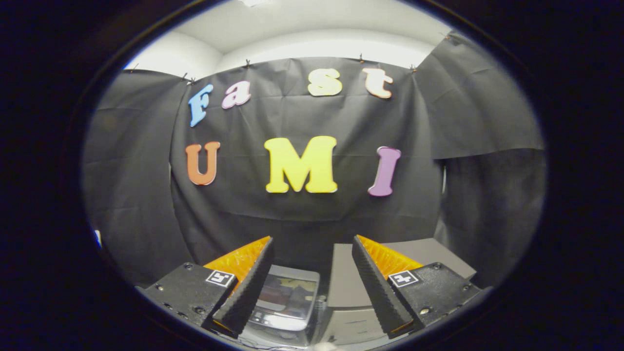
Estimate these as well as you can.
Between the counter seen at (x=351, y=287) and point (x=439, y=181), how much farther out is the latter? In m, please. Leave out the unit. 0.424
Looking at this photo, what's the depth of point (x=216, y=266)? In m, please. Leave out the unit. 0.076
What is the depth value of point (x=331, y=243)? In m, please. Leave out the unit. 0.792
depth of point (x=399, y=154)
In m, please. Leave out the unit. 0.743
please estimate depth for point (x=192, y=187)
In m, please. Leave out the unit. 0.816
